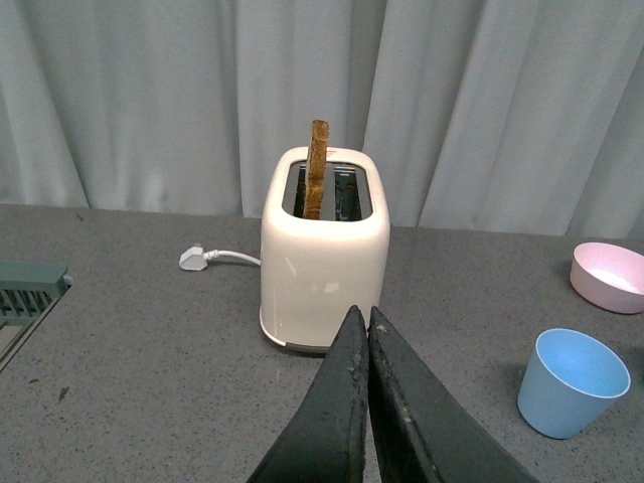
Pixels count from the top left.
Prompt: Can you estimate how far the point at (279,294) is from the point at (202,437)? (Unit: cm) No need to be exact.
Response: 15 centimeters

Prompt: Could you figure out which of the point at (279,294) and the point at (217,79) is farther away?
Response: the point at (217,79)

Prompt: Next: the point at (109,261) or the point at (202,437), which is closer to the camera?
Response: the point at (202,437)

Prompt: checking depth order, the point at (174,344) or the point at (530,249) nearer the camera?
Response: the point at (174,344)

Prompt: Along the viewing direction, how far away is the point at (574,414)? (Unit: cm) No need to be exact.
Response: 34 centimeters

